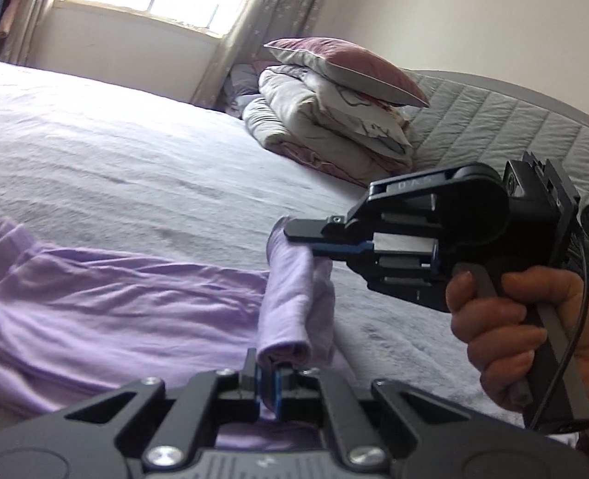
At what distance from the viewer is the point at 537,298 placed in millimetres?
165

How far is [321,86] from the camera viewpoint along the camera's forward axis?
3.340 feet

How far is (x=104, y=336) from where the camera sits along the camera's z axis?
0.540 feet

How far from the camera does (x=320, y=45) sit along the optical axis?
3.359 feet

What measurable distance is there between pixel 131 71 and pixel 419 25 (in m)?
1.960

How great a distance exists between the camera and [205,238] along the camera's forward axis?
340 mm

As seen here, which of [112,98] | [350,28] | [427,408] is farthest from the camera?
[350,28]

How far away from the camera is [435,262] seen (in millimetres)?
223

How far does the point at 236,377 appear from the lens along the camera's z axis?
0.335 feet

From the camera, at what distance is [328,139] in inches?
42.48

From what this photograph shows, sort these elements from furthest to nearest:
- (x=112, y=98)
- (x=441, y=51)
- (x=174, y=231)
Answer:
1. (x=441, y=51)
2. (x=112, y=98)
3. (x=174, y=231)

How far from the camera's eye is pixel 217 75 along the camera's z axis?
7.523 feet

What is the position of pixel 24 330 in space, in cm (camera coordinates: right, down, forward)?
(-13.7, 4.3, 13.2)

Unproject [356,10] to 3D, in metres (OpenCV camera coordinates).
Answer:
(0.502, -1.761, 2.195)

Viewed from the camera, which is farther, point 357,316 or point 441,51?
point 441,51

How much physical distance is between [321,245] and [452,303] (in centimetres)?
9.6

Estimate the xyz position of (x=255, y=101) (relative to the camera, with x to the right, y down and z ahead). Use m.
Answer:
(-0.160, -0.606, 1.421)

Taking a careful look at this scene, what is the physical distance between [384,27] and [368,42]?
16.3cm

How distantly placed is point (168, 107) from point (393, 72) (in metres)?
0.806

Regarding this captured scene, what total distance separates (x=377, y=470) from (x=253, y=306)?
20.8 centimetres

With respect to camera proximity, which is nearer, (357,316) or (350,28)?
(357,316)

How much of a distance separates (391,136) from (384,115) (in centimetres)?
8.1

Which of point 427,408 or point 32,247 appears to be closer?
point 427,408
